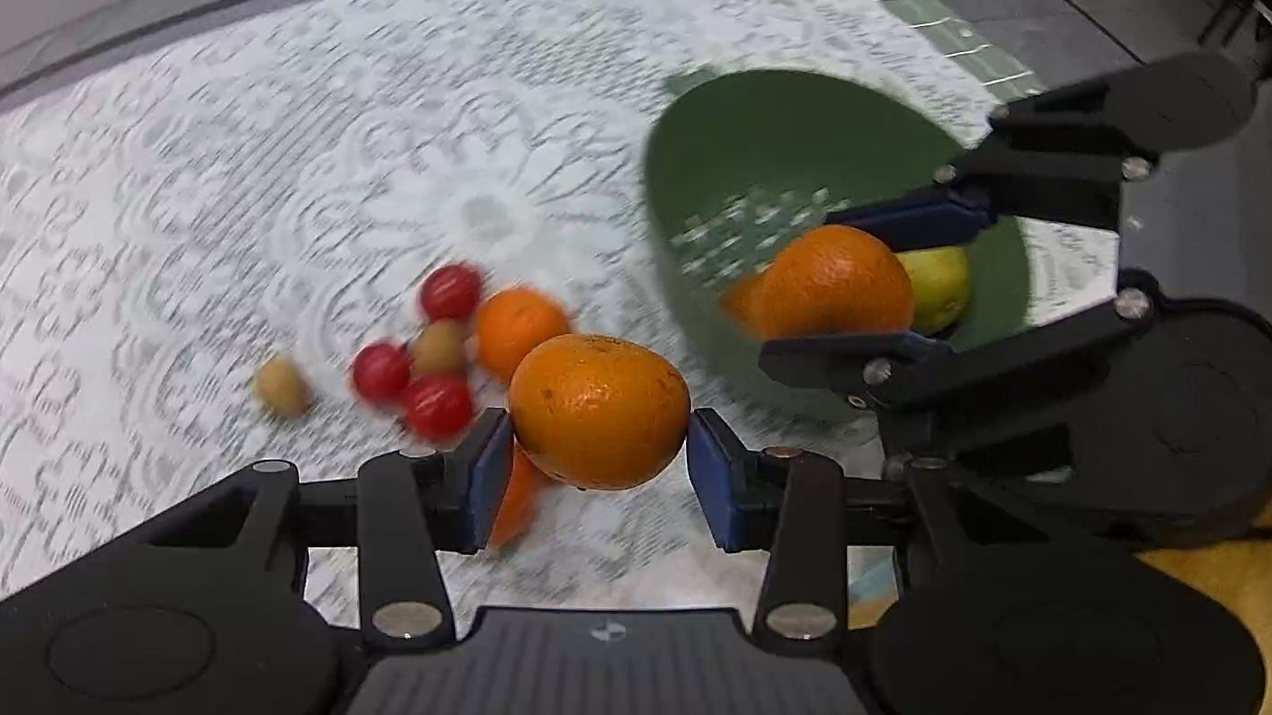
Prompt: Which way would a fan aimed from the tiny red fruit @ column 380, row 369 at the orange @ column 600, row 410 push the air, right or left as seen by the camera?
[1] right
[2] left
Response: [1]

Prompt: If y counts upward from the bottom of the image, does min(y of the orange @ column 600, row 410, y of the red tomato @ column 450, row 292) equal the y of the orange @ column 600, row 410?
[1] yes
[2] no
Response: [1]

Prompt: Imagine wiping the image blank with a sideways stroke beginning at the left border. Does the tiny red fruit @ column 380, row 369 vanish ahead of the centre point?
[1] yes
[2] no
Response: [1]

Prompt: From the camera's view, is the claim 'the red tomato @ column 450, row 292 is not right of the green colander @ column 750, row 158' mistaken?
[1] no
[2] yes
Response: [1]

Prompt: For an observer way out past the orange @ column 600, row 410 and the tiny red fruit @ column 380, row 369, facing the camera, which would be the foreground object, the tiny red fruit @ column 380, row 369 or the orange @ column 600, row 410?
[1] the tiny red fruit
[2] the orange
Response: [1]

